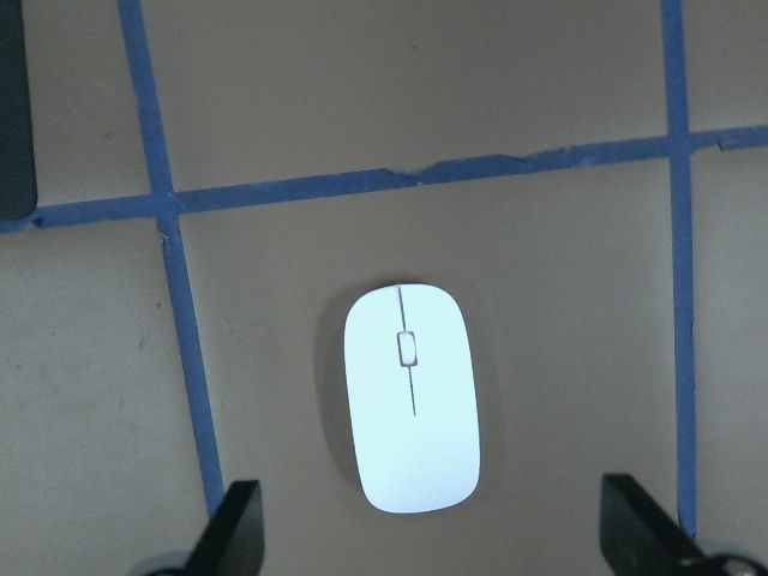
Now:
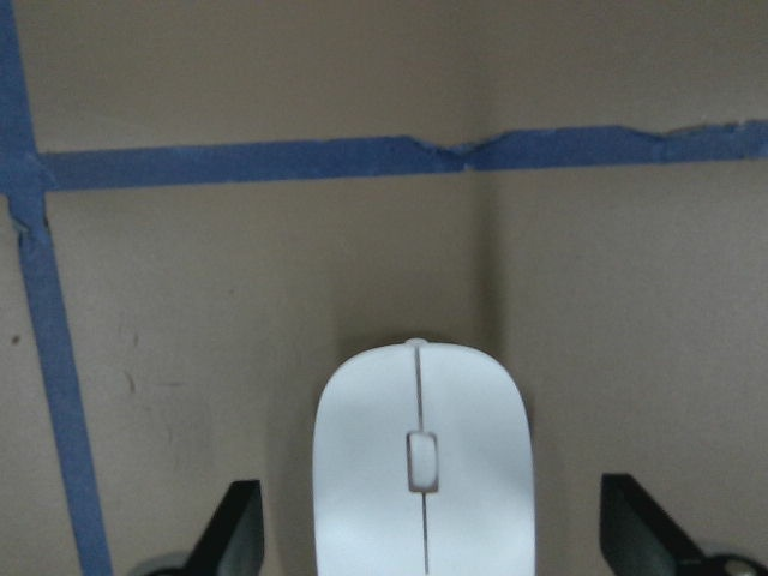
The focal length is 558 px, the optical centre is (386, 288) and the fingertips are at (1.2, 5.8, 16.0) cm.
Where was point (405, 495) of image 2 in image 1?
[398, 368]
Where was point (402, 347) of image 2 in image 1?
[390, 287]
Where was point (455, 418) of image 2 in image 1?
[424, 323]
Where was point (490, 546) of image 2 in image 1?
[449, 395]
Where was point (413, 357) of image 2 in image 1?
[397, 291]
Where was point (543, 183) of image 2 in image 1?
[462, 189]
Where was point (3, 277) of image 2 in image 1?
[153, 267]
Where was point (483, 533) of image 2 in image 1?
[444, 387]
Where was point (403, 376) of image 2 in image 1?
[392, 302]
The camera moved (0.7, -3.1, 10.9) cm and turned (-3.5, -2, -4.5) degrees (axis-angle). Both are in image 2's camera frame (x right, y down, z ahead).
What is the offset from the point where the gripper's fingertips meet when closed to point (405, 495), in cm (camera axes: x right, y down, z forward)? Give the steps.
Match in image 1: (398, 368)
Lens distortion: small
With the camera's turn undone = (398, 368) rotated by (3.5, 2, 4.5) degrees = (412, 335)
Shift in y = 335 − 495 = -160 px
Pixels from centre = 335 − 288 = 47 px
Depth = (focal length × move down − pixels from centre × move ahead) / shift = (558 × (-3.1) − 47 × 10.9) / (-160) = (-1729.8 − 512.3) / (-160) = -2242.1 / (-160) = 14.0 cm
Right of the camera = (x − centre x) × depth / focal length = (405 − 386) × 14.0 / 558 = 0.5 cm
Down from the camera = (y − centre y) × depth / focal length = (495 − 288) × 14.0 / 558 = 5.2 cm
Offset = (right, down, depth) − fingertips = (0.5, 5.2, 14.0) − (1.2, 5.8, 16.0) = (-0.7, -0.6, -2.0) cm
Between the fingers? yes
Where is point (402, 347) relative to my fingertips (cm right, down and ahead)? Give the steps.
Match in image 1: (390, 287)
Lens distortion: small
With the camera's turn undone = (390, 287) rotated by (3.5, 2, 4.5) degrees = (411, 254)
Shift in y = 254 − 347 = -93 px
Pixels from centre = 254 − 288 = -34 px
Depth = (focal length × move down − pixels from centre × move ahead) / shift = (558 × (-3.1) − (-34) × 10.9) / (-93) = (-1729.8 − (-370.6)) / (-93) = -1359.2 / (-93) = 14.6 cm
Right of the camera = (x − centre x) × depth / focal length = (402 − 386) × 14.6 / 558 = 0.4 cm
Down from the camera = (y − centre y) × depth / focal length = (347 − 288) × 14.6 / 558 = 1.5 cm
Offset = (right, down, depth) − fingertips = (0.4, 1.5, 14.6) − (1.2, 5.8, 16.0) = (-0.8, -4.3, -1.4) cm
Between the fingers? no
